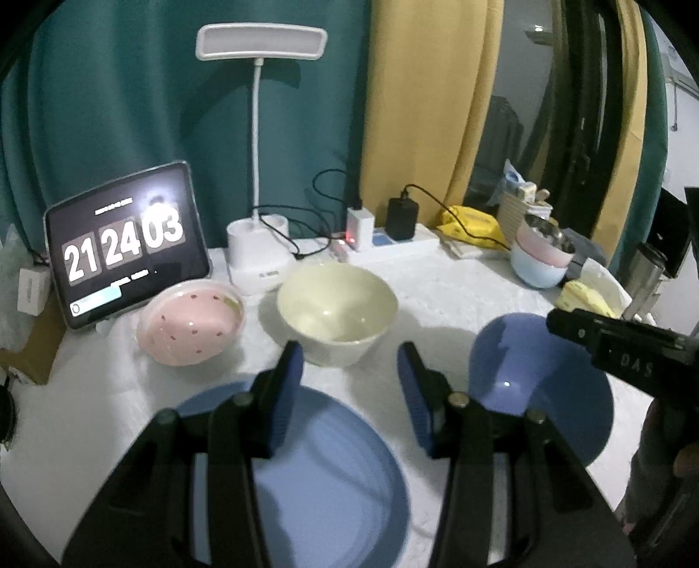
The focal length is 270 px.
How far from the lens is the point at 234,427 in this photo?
6.3 centimetres

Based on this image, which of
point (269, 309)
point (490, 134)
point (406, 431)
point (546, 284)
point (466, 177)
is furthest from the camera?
point (490, 134)

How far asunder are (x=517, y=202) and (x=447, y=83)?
289 mm

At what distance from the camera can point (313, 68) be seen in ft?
0.961

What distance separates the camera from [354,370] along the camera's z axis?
0.883 feet

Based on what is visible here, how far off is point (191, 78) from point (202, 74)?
0.021 metres

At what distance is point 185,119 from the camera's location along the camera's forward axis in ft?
0.946

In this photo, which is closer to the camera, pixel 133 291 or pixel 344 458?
pixel 344 458

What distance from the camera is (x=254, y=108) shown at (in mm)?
269

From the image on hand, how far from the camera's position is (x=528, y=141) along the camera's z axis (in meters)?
1.031

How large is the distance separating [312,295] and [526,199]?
0.470 meters

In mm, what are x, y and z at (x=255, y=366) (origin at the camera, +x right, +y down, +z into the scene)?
(-96, 87, 259)

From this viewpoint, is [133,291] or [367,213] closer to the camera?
[133,291]

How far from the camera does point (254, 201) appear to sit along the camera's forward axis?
1.156 ft

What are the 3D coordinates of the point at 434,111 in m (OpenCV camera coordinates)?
(0.141, -0.276, 0.353)

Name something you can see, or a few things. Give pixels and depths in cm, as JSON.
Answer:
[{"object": "blue plate", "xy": [323, 471], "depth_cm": 17.4}, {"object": "cream bowl", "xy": [336, 318], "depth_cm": 32.9}, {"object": "pink dotted bowl", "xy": [189, 321], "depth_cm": 27.4}]

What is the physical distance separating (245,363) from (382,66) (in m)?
0.430

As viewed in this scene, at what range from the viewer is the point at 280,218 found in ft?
1.264
